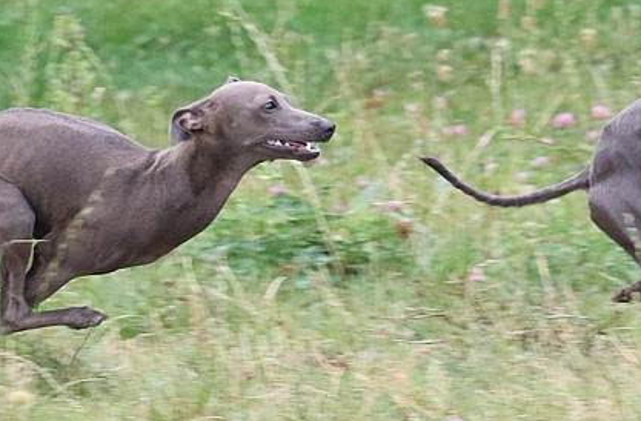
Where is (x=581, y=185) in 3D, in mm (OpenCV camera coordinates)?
(917, -89, 12786)

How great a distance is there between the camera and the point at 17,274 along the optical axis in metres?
11.9

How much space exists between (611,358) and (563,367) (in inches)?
13.6

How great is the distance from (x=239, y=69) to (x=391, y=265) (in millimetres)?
5530

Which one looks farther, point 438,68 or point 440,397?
point 438,68

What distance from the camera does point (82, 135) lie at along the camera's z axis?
12155mm

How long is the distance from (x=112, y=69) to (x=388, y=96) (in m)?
2.03

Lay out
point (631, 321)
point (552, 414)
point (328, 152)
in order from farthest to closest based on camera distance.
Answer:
point (328, 152)
point (631, 321)
point (552, 414)

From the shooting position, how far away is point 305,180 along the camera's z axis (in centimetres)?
1499

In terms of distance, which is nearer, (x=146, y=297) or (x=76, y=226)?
(x=76, y=226)

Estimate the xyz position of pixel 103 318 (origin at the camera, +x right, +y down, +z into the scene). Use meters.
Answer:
(-0.70, 0.35, 11.84)

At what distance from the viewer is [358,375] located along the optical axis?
38.5ft

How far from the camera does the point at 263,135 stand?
1176 centimetres

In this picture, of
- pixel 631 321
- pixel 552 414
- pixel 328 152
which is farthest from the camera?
pixel 328 152

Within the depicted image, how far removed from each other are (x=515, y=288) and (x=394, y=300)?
48 cm

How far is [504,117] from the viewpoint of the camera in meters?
17.8

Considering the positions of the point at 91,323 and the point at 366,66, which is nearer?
the point at 91,323

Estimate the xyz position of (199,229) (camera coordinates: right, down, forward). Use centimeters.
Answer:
(-40, 6, 1204)

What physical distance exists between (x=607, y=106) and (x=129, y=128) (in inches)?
91.5

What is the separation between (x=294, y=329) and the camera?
518 inches

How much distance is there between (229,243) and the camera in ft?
48.9

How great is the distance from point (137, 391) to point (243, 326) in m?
1.38

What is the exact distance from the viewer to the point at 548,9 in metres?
20.9
